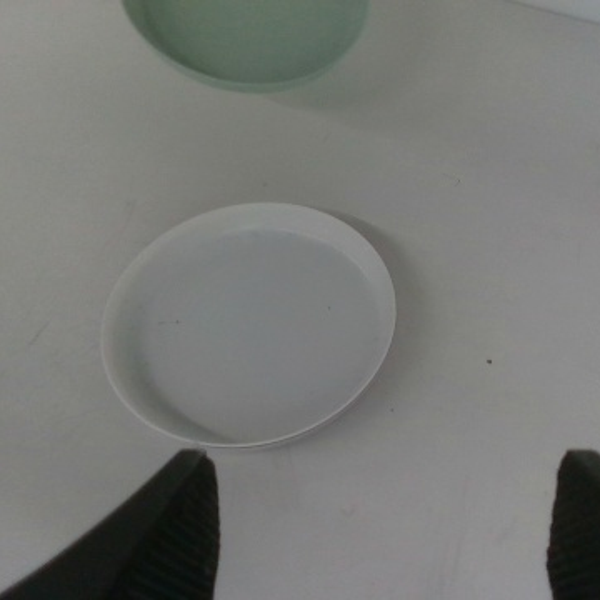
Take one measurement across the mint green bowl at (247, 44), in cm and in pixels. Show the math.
Physical size: about 14.8 cm
Edges: (155, 46), (349, 46)
Apparent size = 349 - 155 = 194 px
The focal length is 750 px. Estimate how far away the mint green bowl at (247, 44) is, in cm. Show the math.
Depth = focal length * physical size / apparent size = 750 * 14.8 / 194 = 57.2 cm
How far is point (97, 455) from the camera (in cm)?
45.0
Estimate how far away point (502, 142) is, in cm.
56.3
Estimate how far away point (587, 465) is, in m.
0.107
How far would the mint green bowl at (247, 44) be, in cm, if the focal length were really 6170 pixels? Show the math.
Depth = focal length * physical size / apparent size = 6170 * 14.8 / 194 = 470.7 cm
